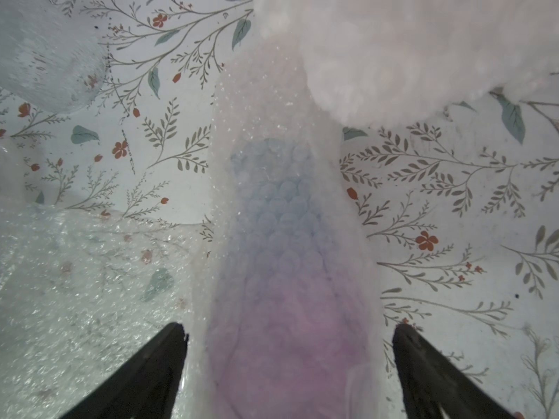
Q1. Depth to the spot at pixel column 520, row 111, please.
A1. 17.6 centimetres

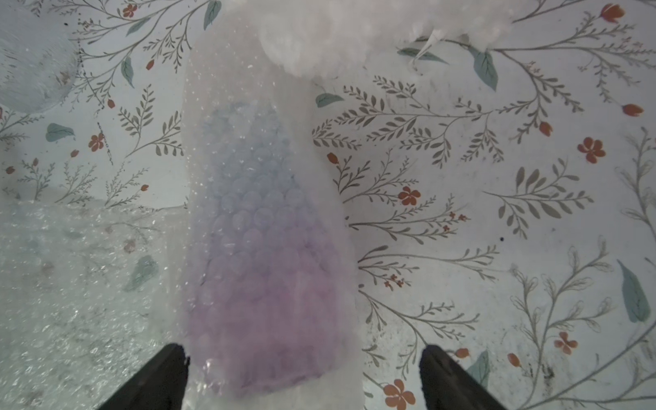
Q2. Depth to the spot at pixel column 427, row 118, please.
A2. 22.4 centimetres

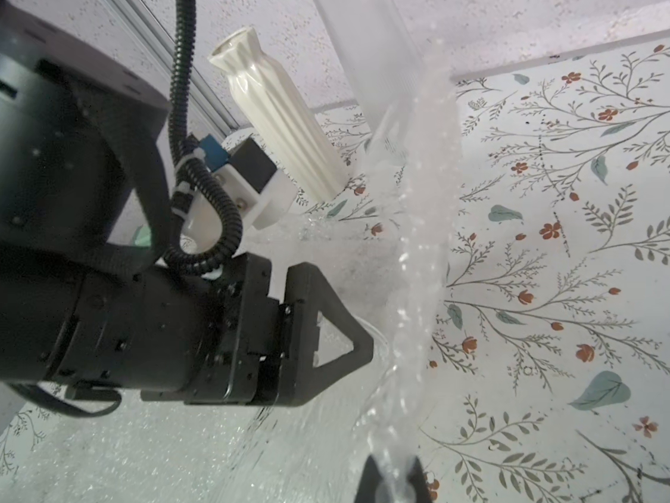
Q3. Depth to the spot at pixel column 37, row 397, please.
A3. 19.9 centimetres

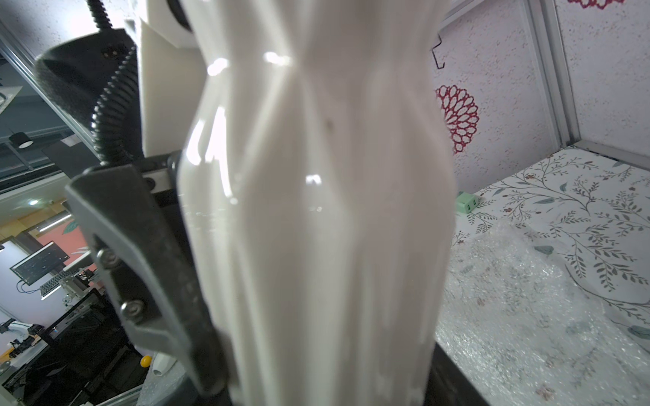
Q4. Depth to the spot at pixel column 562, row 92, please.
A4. 54.7 centimetres

